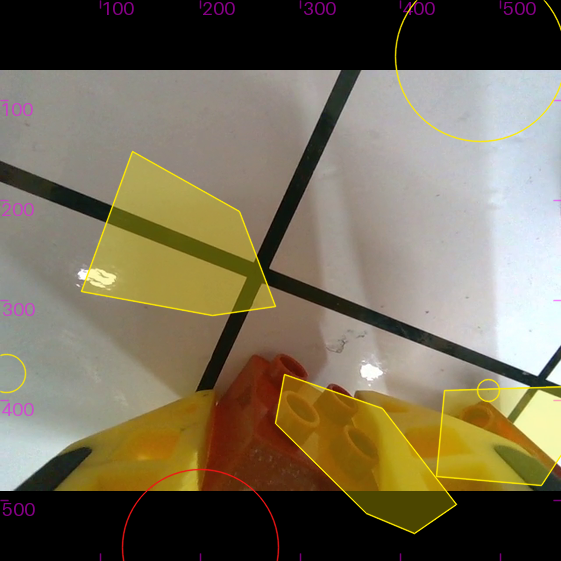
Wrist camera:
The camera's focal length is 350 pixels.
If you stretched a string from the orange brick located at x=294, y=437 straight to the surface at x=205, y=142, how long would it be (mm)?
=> 62
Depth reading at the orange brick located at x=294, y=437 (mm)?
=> 66
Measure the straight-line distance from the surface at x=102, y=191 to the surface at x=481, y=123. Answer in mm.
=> 87
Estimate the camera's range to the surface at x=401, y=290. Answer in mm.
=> 92
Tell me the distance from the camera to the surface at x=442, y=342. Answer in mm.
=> 100
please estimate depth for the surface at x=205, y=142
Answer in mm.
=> 72
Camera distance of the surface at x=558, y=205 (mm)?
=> 91
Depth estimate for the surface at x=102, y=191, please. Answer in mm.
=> 72
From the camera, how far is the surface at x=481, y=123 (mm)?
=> 80
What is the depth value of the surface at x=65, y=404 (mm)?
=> 86
